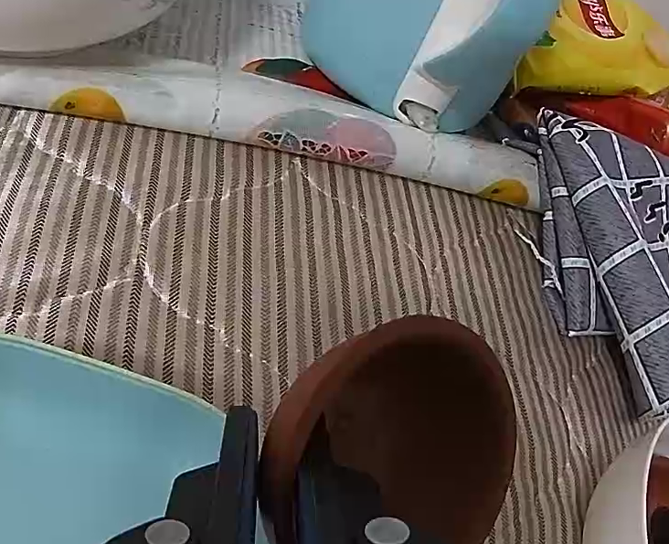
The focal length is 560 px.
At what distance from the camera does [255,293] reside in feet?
0.80

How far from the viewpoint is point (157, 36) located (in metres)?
0.32

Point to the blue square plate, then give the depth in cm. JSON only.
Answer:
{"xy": [5, 523], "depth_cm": 14.1}

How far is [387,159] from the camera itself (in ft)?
0.99

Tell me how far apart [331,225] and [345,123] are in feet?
0.18

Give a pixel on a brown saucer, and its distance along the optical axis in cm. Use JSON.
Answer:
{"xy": [398, 441], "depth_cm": 13.6}

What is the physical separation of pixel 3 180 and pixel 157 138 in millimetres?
81

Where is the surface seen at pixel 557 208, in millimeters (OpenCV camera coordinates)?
(134, -38, 318)

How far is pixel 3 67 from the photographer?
9.00 inches

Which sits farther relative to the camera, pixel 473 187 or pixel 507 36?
pixel 473 187

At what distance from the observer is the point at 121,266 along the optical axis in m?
0.22

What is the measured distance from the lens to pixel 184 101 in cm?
26.0

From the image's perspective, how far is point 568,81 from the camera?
1.257ft

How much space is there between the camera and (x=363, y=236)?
288mm

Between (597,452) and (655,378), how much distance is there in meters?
0.05

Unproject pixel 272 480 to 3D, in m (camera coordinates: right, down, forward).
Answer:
(-0.011, 0.039, 0.099)

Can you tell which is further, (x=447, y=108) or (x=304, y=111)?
(x=447, y=108)

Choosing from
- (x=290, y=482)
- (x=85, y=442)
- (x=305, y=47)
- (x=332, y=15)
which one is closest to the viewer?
(x=290, y=482)

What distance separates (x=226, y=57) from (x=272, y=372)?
20.8 centimetres

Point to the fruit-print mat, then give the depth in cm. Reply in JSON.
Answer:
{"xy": [133, 74], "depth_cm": 25.6}
